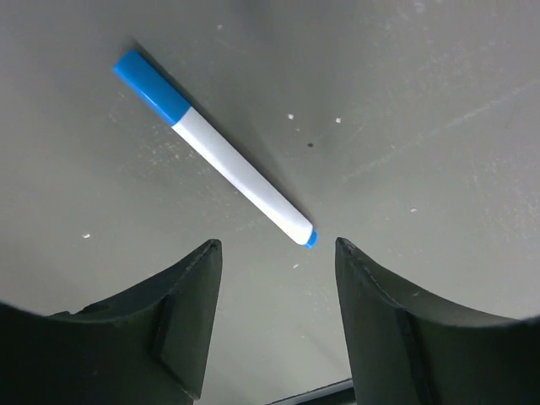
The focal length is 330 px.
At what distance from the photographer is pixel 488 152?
157mm

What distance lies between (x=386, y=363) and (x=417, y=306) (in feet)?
0.052

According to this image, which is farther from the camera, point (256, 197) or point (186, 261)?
point (256, 197)

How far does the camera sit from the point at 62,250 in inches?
7.42

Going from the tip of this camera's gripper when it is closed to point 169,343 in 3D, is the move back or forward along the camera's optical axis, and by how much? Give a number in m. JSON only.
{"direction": "back", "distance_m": 0.068}

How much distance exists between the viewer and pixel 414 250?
193 millimetres

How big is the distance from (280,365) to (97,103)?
0.230m

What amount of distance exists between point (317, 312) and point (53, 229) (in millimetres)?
169

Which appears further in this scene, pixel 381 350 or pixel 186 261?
pixel 186 261

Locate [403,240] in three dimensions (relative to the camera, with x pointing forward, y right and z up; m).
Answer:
(0.189, 0.074, -0.021)

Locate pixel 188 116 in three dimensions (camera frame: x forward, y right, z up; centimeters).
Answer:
(13.8, -3.6, 3.6)

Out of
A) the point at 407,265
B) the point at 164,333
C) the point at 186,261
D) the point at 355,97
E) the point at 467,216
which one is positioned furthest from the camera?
the point at 407,265

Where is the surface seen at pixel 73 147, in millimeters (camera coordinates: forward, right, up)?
(151, -93, 26)

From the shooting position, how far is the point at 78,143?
0.150 metres

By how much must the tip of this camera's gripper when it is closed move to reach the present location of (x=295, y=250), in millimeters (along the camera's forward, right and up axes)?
(42, 11, -8)

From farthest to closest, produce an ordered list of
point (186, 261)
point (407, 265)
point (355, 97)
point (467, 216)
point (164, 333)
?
point (407, 265)
point (467, 216)
point (355, 97)
point (186, 261)
point (164, 333)

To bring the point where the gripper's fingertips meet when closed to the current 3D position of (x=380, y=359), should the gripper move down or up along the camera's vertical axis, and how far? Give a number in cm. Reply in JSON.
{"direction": "down", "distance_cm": 1.9}

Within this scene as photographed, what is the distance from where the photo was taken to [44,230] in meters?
0.180

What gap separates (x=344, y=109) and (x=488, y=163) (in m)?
0.080

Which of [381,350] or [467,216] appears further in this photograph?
[467,216]

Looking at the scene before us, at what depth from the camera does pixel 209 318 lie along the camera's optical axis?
12.5 centimetres

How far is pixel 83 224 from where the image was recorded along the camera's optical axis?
0.178m

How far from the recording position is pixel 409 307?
7.2 cm

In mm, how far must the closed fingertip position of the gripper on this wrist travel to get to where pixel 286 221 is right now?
22

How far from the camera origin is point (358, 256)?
0.382 feet

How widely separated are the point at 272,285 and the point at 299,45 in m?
0.140

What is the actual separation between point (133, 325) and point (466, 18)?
0.150 metres
